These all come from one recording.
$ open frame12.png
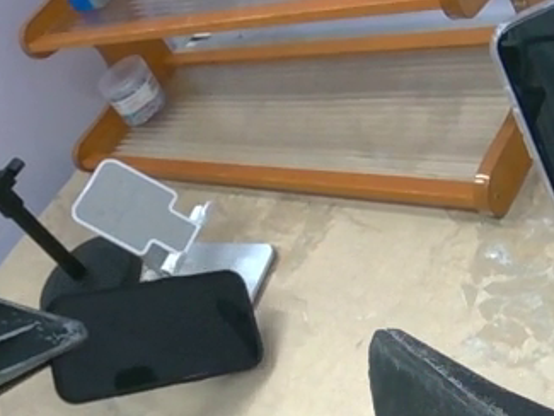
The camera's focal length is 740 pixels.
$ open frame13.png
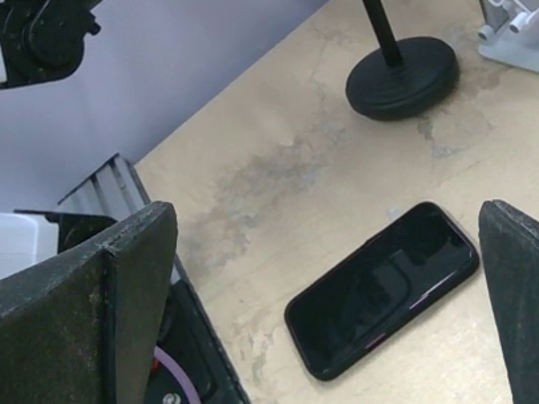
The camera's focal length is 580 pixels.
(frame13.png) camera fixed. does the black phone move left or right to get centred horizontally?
left
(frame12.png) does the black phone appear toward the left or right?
left
